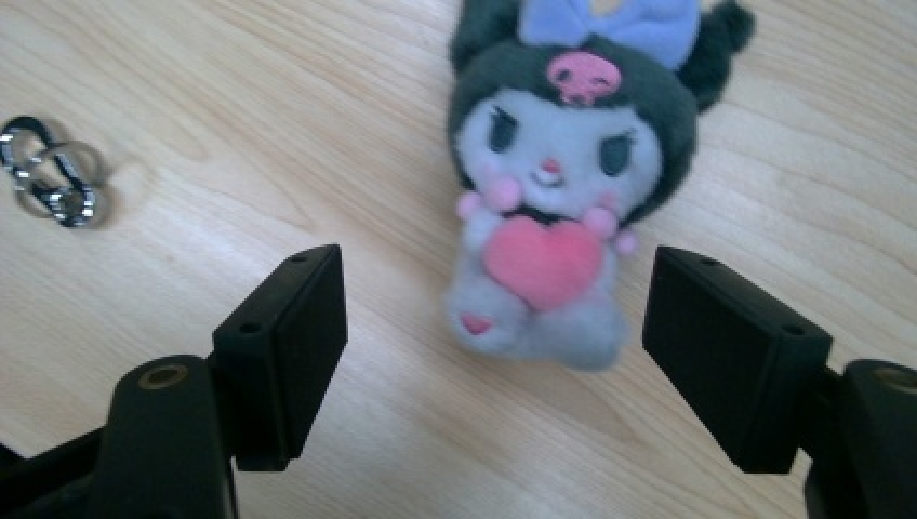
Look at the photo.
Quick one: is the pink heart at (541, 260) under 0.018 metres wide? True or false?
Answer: False
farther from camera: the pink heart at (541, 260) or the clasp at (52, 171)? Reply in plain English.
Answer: For the pink heart at (541, 260) versus the clasp at (52, 171), the deeper object is the clasp.
